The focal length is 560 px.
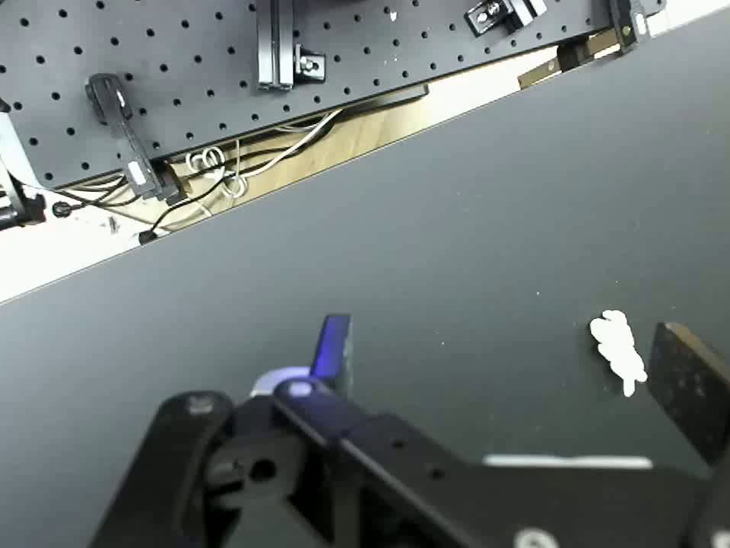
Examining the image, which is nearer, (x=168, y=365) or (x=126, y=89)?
(x=126, y=89)

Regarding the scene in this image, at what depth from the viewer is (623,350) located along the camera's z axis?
0.619 m

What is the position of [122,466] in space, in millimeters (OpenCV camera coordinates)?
(-228, 182, 542)

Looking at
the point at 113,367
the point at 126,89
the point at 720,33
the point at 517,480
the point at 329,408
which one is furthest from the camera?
the point at 720,33

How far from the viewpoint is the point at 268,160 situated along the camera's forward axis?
1.221 meters

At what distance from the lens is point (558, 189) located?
1.952 ft

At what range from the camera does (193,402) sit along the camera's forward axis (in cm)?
10.8

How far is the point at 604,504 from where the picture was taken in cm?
8.5

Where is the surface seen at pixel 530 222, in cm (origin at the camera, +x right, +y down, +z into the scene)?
(17.9, -5.6, 59.4)

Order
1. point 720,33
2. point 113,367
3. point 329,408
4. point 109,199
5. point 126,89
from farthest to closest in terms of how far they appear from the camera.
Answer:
point 109,199 > point 720,33 > point 113,367 > point 126,89 > point 329,408

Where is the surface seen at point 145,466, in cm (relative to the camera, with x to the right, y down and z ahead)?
(-3.6, 3.2, 9.3)

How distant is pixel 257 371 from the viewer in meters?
0.557

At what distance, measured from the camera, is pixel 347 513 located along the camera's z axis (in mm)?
99

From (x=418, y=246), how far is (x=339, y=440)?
486 millimetres

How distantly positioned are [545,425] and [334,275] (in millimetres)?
306

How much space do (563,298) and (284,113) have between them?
35.9cm

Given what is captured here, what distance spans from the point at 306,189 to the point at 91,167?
184 millimetres

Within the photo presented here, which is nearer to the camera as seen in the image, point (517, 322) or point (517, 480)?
point (517, 480)

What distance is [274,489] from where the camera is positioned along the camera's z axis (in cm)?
11.5

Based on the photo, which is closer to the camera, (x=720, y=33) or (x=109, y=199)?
(x=720, y=33)

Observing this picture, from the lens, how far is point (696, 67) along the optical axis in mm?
607

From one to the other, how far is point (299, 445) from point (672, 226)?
647mm

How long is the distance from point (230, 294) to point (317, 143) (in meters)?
0.769
